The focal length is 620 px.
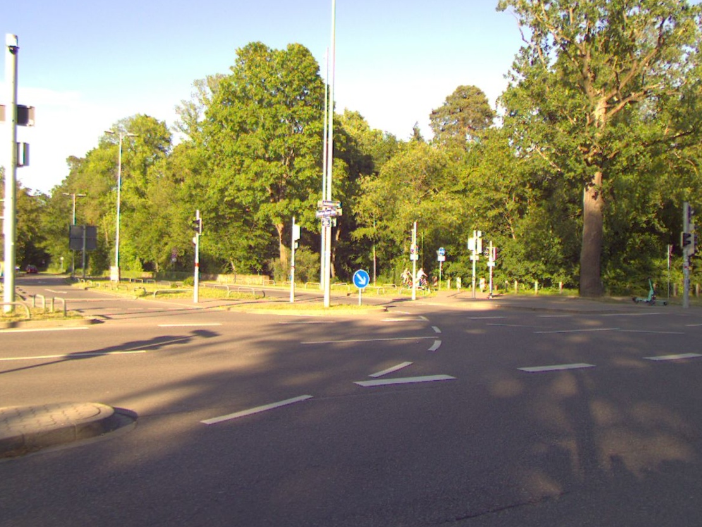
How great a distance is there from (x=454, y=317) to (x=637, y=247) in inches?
1308

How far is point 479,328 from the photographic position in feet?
43.4

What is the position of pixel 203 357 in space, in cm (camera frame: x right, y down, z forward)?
(-200, 122, 828)

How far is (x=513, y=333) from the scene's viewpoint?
1254cm

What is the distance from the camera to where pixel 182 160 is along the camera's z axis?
6663cm

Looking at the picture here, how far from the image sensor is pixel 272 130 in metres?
55.1

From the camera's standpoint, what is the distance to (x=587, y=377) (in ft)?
26.6

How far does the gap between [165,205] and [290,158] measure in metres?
21.3

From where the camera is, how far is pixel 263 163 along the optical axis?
167 ft

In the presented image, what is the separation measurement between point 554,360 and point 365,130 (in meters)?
65.7

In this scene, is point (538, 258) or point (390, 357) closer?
point (390, 357)

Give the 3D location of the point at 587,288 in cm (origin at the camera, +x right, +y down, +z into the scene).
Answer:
(1116, 111, 3080)

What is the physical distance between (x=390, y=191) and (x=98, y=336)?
4447 centimetres

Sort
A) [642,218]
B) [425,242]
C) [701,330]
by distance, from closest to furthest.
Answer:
[701,330], [642,218], [425,242]

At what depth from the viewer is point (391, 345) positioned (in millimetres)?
10065

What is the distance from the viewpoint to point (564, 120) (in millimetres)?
30925

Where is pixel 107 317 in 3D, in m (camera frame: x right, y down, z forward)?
(-5.22, 1.10, 12.92)

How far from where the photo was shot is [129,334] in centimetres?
1035

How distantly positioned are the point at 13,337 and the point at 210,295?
14586 millimetres

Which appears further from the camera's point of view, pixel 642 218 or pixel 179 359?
pixel 642 218

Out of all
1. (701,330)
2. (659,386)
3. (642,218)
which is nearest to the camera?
(659,386)

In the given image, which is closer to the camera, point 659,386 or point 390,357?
point 659,386

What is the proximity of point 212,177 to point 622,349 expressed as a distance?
4947 centimetres
